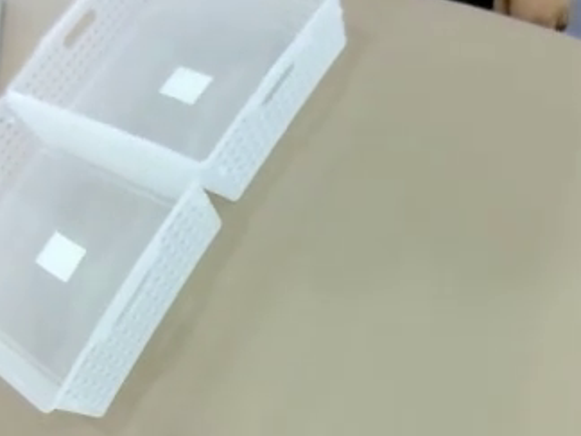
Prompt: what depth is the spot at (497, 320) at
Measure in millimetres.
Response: 442

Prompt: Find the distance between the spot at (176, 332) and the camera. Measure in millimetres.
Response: 518

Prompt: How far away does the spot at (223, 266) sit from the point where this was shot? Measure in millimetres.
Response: 533

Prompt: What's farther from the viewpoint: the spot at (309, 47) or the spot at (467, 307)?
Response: spot at (309, 47)

